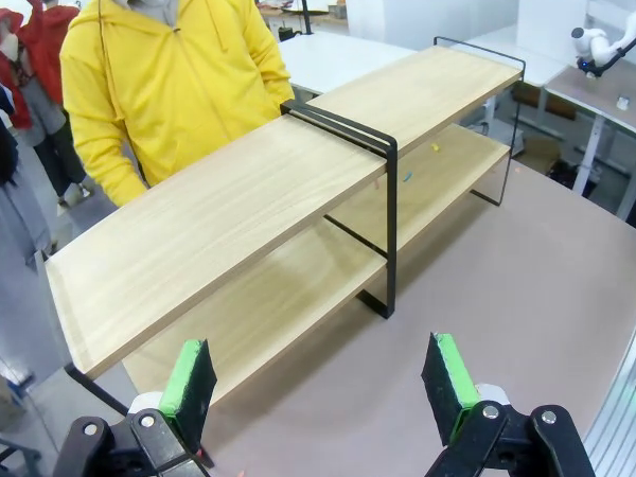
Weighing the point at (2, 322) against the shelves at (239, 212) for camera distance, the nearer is the shelves at (239, 212).
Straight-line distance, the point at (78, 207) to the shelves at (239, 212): 247.6 centimeters.
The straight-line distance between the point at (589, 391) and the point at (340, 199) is 54.8 centimeters.
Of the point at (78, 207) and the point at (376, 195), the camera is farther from the point at (78, 207).
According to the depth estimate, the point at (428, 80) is 59.2 centimeters from the camera.
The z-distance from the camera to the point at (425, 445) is 51.3 centimeters.
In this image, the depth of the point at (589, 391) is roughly 50.9 centimeters.
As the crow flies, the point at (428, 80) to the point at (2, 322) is 253.3 centimeters.
